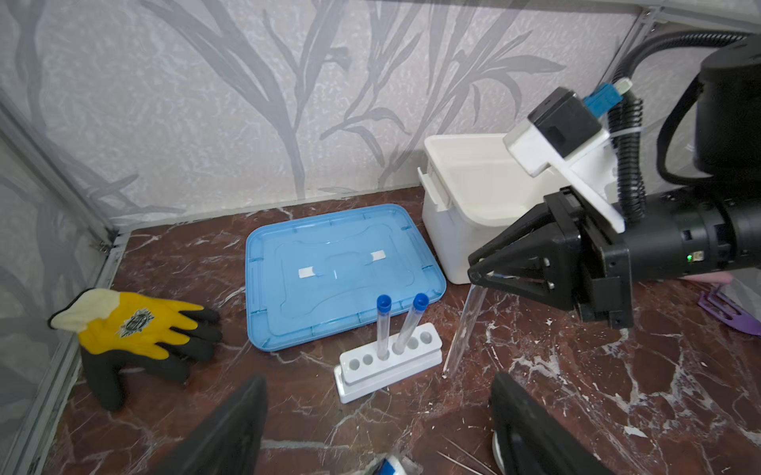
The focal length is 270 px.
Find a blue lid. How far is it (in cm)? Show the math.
Pixel: (323, 263)
Opposite edges: (245, 295), (425, 244)
Apparent size = √((425 − 245)² + (295 − 244)²) = 187 px
Actual size ≈ 34.1 cm
Distance from the camera = focal length × actual size ÷ apparent size = 270 × 34.1 ÷ 187 = 49.2 cm
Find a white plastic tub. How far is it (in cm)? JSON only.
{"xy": [482, 192], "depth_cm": 61.2}
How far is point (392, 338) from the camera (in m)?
0.38
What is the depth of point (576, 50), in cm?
63.4
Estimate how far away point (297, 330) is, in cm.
41.6
